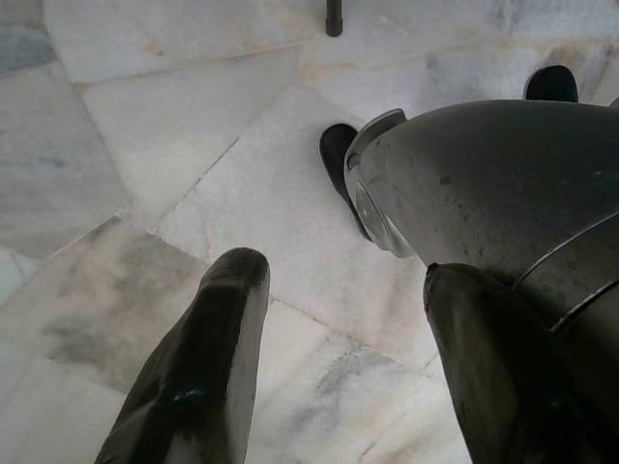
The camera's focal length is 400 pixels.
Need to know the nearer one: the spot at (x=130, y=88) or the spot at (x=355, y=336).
The spot at (x=130, y=88).
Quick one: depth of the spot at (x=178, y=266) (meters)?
0.648 metres.
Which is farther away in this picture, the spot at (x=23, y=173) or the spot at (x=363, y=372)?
The spot at (x=363, y=372).
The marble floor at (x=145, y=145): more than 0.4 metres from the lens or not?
Yes.
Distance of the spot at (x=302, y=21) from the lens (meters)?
0.560 metres.
